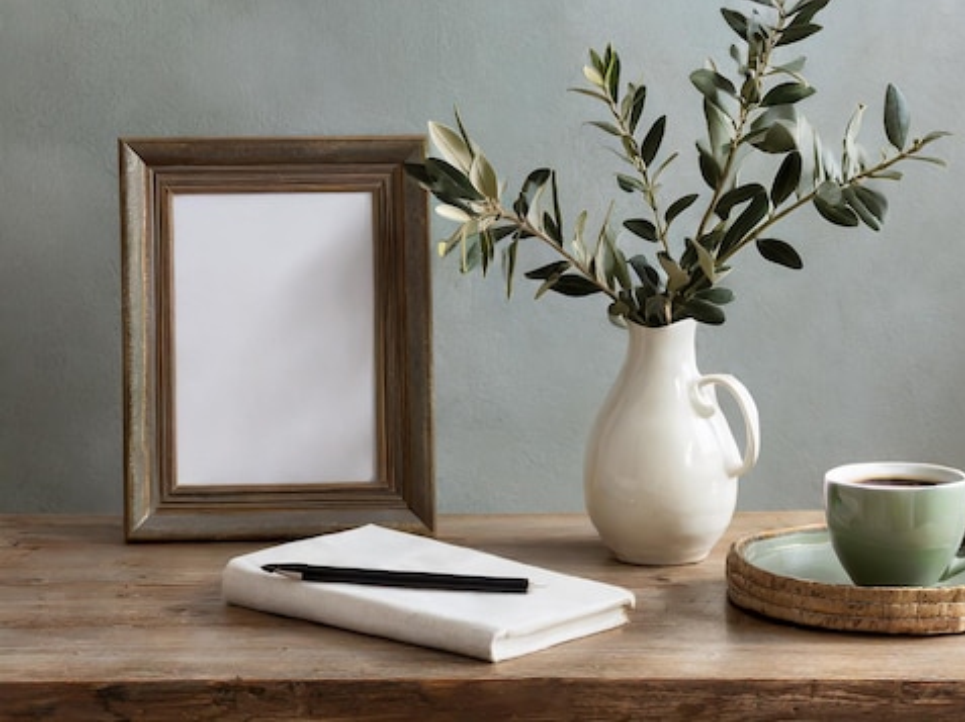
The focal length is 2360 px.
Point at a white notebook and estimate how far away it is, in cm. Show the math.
Pixel: (429, 607)
Opposite edges: (227, 571), (628, 615)
Apparent span = √((628 − 227)² + (615 − 571)²) = 403 px
Real span ≈ 22.1 cm
Depth = focal length × real span ÷ apparent span = 2360 × 22.1 ÷ 403 = 129.4 cm
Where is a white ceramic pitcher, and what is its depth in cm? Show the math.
Pixel: (666, 452)
Opposite edges: (656, 563), (678, 322)
Apparent span = √((678 − 656)² + (563 − 322)²) = 242 px
Real span ≈ 14.8 cm
Depth = focal length × real span ÷ apparent span = 2360 × 14.8 ÷ 242 = 144.3 cm
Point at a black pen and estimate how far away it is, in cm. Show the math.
Pixel: (399, 579)
Opposite edges: (259, 567), (527, 587)
Apparent span = √((527 − 259)² + (587 − 567)²) = 269 px
Real span ≈ 15.0 cm
Depth = focal length × real span ÷ apparent span = 2360 × 15.0 ÷ 269 = 131.6 cm
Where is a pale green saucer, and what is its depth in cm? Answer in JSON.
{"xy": [828, 569], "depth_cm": 140.4}
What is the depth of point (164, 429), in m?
1.532
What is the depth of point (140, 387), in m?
1.522
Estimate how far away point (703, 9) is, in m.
1.706
